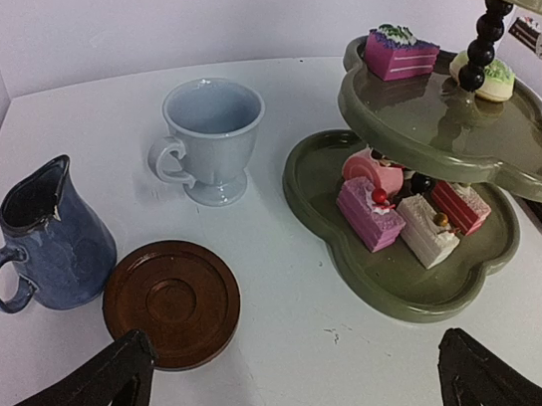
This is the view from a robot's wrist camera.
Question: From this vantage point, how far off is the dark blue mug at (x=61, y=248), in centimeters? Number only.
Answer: 19.4

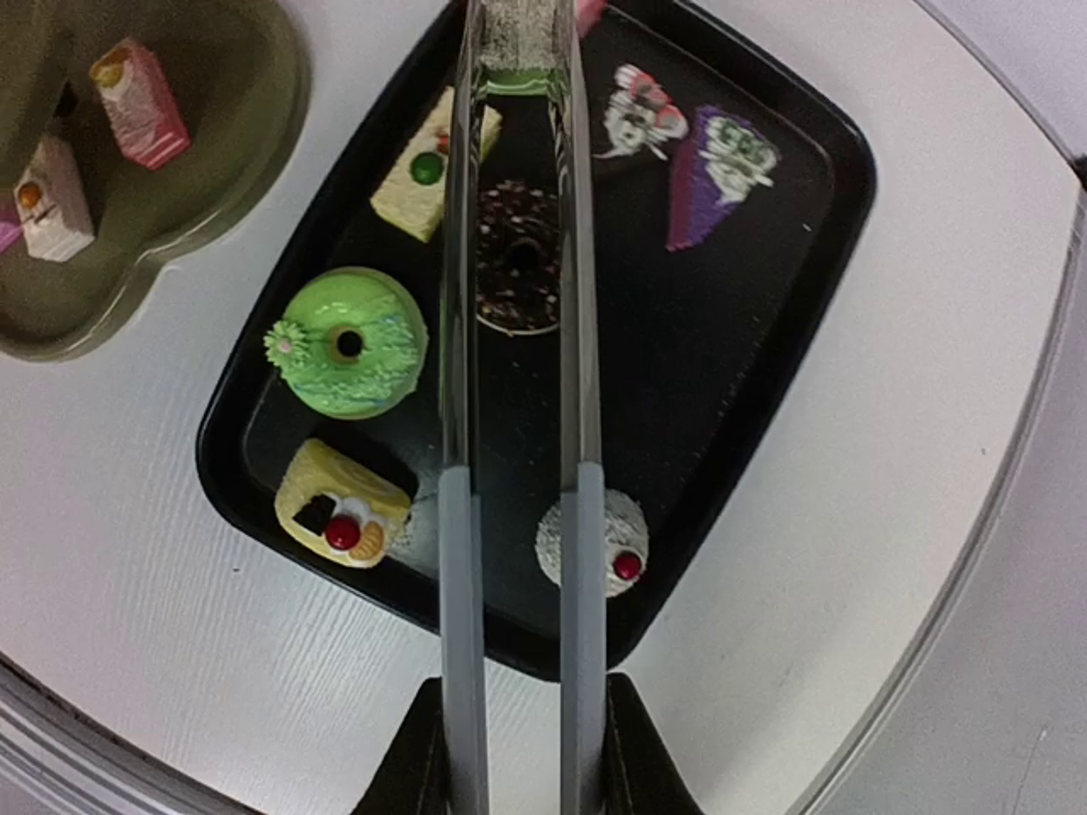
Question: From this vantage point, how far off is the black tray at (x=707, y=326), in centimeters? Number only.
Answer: 28.9

